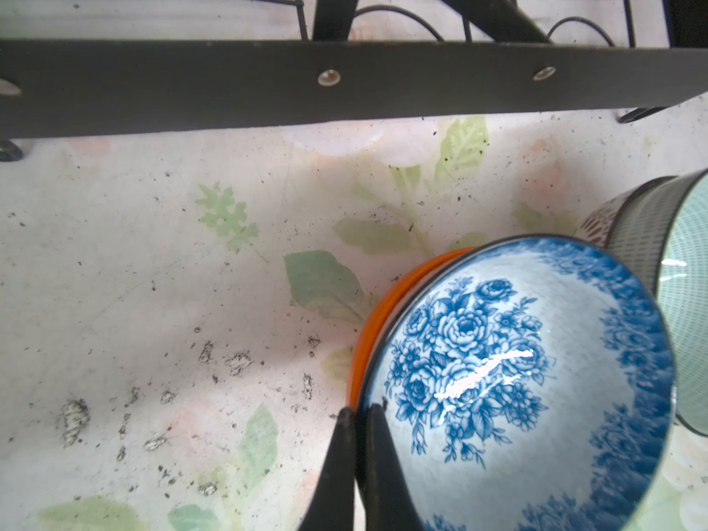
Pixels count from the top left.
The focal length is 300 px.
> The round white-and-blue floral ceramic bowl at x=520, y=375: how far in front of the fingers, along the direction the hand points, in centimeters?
3.4 cm
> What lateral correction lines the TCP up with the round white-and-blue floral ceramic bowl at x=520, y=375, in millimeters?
right 72 mm
